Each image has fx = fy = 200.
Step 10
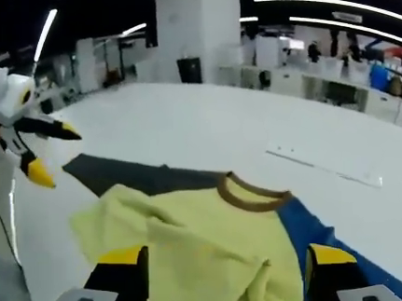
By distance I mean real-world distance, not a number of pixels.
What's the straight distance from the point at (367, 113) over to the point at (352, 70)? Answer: 53 cm.
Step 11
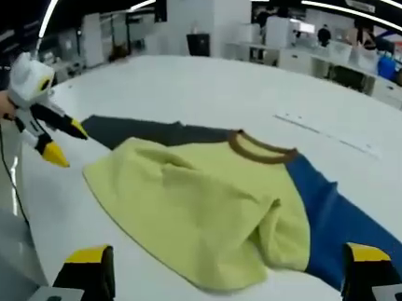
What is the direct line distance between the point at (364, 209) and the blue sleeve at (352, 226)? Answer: 5 cm.
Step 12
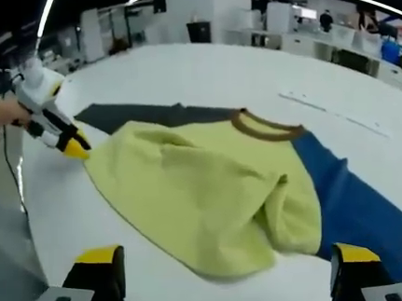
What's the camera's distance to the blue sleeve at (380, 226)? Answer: 15 cm.
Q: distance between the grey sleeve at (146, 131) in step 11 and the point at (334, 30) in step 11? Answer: 634 cm.
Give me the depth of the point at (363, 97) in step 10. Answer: 165 cm.
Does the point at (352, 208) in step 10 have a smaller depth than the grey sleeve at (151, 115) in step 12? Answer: Yes.
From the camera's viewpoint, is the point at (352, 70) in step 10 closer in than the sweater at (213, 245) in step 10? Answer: No.
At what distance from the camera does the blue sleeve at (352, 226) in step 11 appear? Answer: 20 cm.
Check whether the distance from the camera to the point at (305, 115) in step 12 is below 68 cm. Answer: Yes.
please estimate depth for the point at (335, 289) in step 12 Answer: 6 cm.
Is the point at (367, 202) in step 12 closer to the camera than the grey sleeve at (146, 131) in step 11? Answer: Yes.
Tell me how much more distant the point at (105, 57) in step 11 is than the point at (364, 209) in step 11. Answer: 464 cm.
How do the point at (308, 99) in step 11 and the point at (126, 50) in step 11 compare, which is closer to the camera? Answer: The point at (308, 99) in step 11.
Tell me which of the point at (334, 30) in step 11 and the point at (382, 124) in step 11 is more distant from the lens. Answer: The point at (334, 30) in step 11.
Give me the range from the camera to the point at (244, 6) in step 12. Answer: 256 cm.
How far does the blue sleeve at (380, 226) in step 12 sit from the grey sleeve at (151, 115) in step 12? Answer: 45 cm.
